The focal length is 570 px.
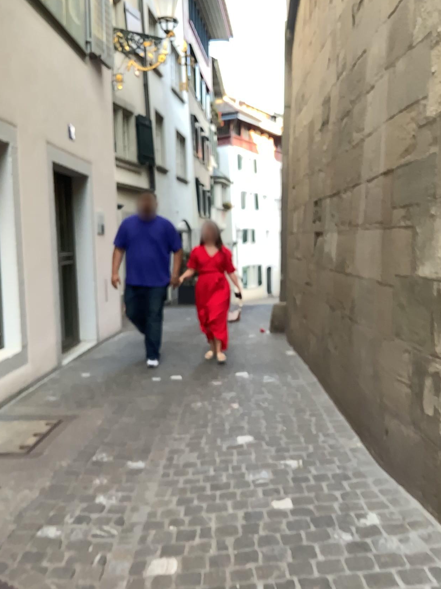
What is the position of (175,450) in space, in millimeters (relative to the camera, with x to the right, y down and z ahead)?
(-269, 939, 3463)

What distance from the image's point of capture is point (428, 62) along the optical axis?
2510mm

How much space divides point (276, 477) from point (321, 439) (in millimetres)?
631

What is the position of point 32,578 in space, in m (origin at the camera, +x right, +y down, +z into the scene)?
(-0.72, 1.08, 2.21)

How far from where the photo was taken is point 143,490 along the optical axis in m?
2.92

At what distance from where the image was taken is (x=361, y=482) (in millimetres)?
2848

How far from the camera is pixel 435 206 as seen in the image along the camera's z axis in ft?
7.93

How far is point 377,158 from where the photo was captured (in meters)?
3.23

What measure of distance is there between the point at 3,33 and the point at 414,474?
4.37 metres

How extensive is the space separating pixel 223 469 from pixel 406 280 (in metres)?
1.40

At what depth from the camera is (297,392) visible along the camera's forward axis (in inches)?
188

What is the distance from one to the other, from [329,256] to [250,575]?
296 centimetres

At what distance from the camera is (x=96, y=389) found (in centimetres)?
492

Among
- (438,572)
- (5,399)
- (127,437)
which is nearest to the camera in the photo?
(438,572)

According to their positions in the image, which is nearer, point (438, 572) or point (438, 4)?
point (438, 572)

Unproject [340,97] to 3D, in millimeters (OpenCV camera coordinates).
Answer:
(933, -1533, 4419)

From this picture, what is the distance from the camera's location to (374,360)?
3266mm

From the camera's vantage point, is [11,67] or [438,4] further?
[11,67]

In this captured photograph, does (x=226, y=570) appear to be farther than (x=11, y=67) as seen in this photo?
No

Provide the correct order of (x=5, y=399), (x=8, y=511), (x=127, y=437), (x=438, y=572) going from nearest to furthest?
(x=438, y=572)
(x=8, y=511)
(x=127, y=437)
(x=5, y=399)

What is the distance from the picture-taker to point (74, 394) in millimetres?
4743

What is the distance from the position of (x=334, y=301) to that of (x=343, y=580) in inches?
100

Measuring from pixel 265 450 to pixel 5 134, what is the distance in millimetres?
3180
